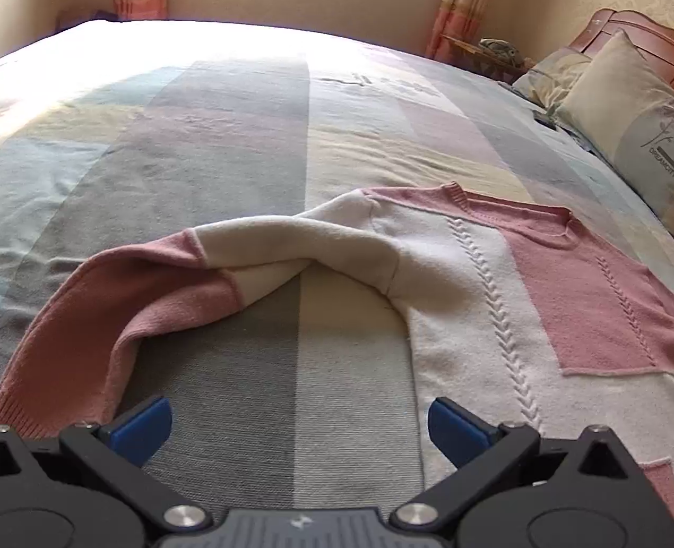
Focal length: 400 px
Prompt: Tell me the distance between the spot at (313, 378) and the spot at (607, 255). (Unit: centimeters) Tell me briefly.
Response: Taking depth into account, the spot at (313, 378) and the spot at (607, 255) are 49.2 cm apart.

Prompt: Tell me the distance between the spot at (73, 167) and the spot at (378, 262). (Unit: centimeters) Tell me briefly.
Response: Taking depth into account, the spot at (73, 167) and the spot at (378, 262) are 34.1 cm apart.

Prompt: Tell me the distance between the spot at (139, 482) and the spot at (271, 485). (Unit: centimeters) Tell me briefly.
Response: Taking depth into account, the spot at (139, 482) and the spot at (271, 485) are 14.8 cm apart.

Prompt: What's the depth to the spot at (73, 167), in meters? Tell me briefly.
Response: Relative to the camera, the spot at (73, 167) sits at a depth of 0.356 m.

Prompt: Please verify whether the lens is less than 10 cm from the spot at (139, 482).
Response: yes

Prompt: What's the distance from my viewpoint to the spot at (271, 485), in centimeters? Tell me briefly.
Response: From where the picture was taken, the spot at (271, 485) is about 19.1 cm away.

